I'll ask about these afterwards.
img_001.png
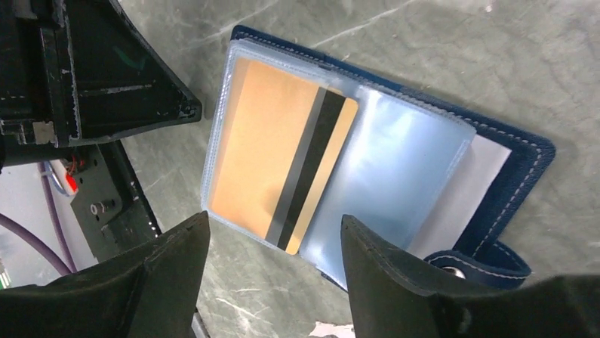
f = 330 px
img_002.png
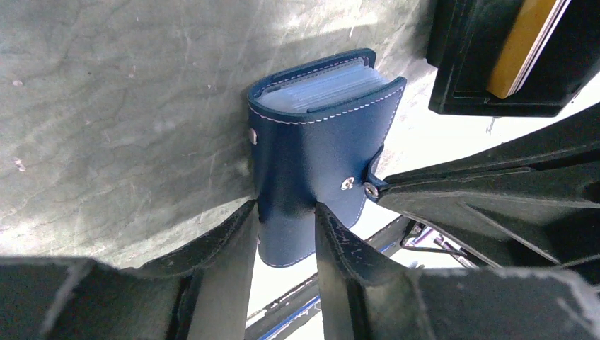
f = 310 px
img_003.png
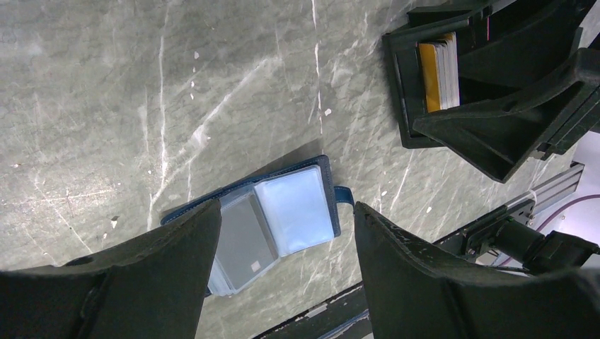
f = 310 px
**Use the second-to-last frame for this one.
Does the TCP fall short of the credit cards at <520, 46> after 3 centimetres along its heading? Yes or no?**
Yes.

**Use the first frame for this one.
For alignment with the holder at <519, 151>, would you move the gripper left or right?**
Right.

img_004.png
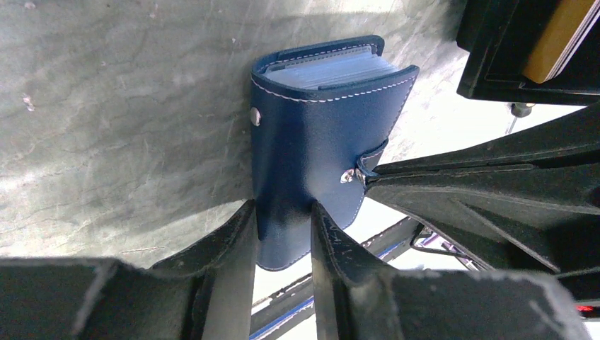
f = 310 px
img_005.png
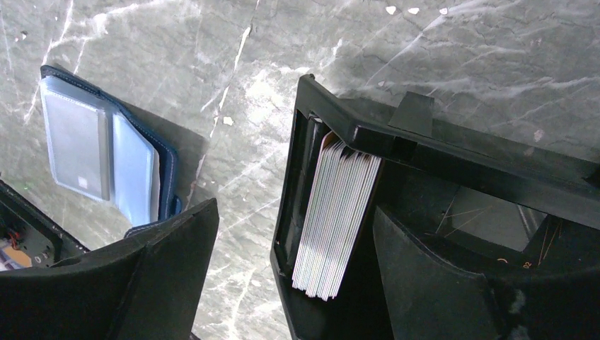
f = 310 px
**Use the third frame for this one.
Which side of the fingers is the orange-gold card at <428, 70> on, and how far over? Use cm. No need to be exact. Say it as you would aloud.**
Right: twelve centimetres.

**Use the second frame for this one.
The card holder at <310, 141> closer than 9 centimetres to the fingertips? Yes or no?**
Yes.

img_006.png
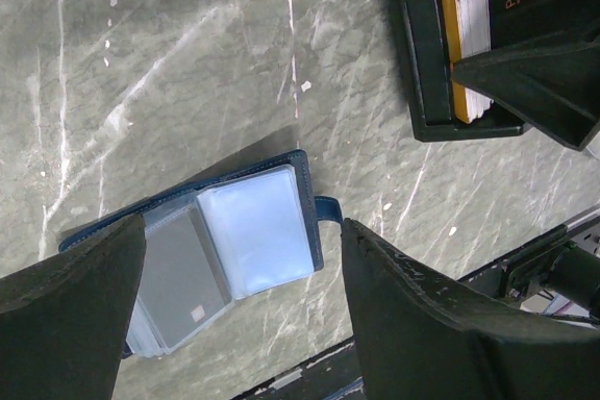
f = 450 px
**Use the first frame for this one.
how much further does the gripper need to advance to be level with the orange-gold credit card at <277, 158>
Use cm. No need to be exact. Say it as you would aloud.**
Three centimetres.

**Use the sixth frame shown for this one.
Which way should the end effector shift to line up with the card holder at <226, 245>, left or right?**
Left.

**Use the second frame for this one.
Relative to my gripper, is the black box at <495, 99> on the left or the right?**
Right.

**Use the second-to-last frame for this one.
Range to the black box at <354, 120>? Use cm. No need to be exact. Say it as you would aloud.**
Ten centimetres.

